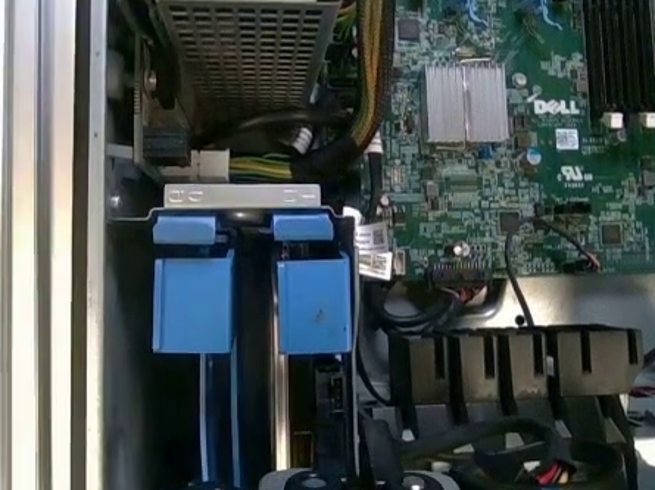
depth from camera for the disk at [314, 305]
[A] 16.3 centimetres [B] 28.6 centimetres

A

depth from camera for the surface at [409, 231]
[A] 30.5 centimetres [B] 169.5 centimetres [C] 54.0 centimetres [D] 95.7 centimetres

A

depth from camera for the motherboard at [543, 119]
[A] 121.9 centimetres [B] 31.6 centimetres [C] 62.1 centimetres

B

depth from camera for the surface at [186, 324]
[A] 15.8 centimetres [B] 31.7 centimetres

A

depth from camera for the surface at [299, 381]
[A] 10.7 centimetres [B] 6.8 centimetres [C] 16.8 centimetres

C

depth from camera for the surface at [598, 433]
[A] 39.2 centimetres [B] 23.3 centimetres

B

